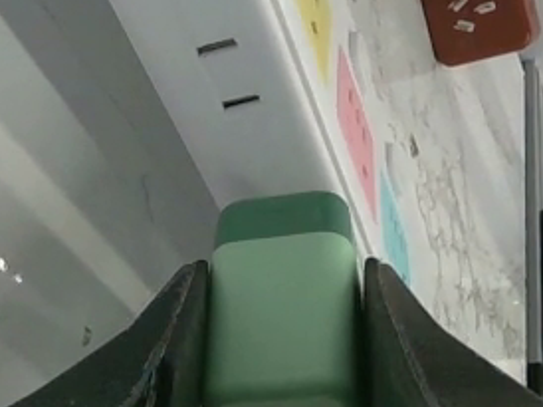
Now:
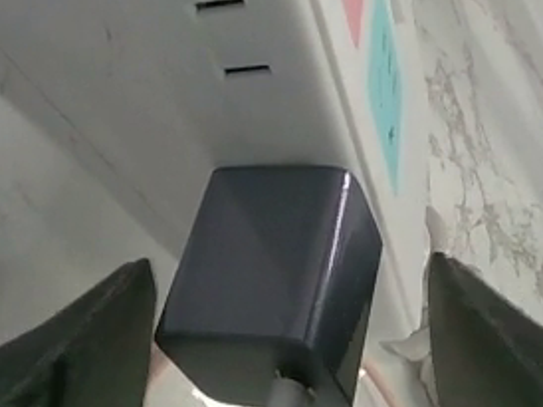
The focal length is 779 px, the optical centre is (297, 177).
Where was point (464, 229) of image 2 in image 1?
[460, 305]
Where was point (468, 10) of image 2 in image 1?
[459, 103]
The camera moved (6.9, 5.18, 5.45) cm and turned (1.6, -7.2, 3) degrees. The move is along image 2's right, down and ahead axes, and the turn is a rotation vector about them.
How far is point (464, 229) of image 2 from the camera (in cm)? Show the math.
Same point in image 1: (460, 305)
Lens distortion: small
Corrected for the turn = (460, 305) rotated by (-1.6, 7.2, -3) degrees = (574, 321)
Shift in x = 574 - 464 = 110 px
Pixels from centre = 574 - 297 = 277 px
Depth = (focal length * move right - pixels from centre * move ahead) / shift = (779 * 6.9 - 277 * 5.45) / 110 = (5375.1 - 1509.65) / 110 = 3865.45 / 110 = 35.1 cm
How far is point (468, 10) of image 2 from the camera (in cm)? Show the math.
Same point in image 1: (459, 103)
Lens distortion: small
Corrected for the turn = (459, 103) rotated by (-1.6, 7.2, -3) degrees = (560, 111)
Shift in y = 111 - 10 = 101 px
Pixels from centre = 111 - 177 = -66 px
Depth = (focal length * move down - pixels from centre * move ahead) / shift = (779 * 5.18 - (-66) * 5.45) / 101 = (4035.22 - (-359.7)) / 101 = 4394.92 / 101 = 43.5 cm
